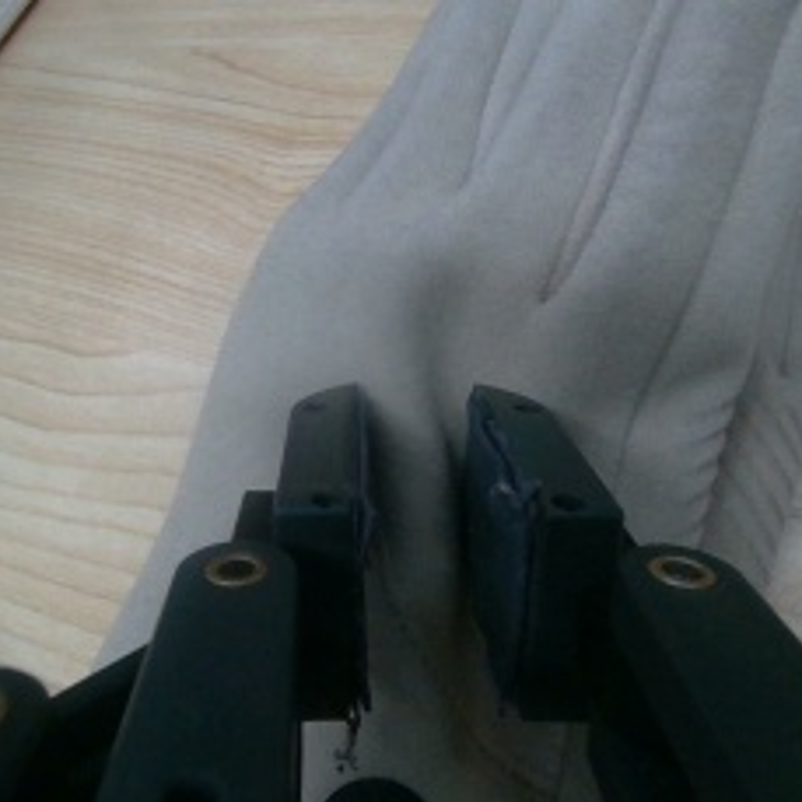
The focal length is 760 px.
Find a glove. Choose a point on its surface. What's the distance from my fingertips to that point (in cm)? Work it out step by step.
Where the fingertips would meet: pixel (398, 464), depth ~ 11.2 cm
Glove: pixel (569, 236), depth ~ 11.4 cm
Forward = object depth - fingertip depth = 11.4 - 11.2 = 0.2 cm
Right of the fingertips ~ 2.6 cm
Down from the fingertips ~ -3.4 cm
Total distance = sqrt(forward**2 + right**2 + down**2) = sqrt(0.2**2 + 2.6**2 + (-3.4)**2) = 4.3 cm
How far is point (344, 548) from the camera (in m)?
0.07
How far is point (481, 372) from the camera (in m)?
0.11
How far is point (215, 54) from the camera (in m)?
0.21
